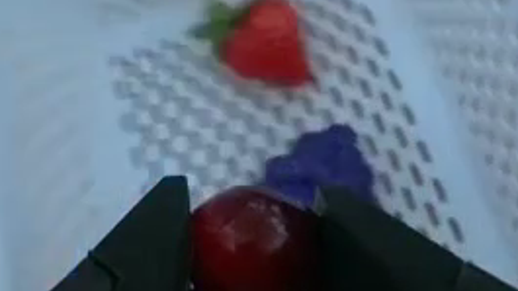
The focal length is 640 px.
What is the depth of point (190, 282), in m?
0.089
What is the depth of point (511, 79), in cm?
18.5
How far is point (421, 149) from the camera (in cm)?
21.7
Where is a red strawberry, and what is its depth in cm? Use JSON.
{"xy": [253, 32], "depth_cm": 21.5}
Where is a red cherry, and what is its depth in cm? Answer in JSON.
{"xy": [253, 233], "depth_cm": 8.7}
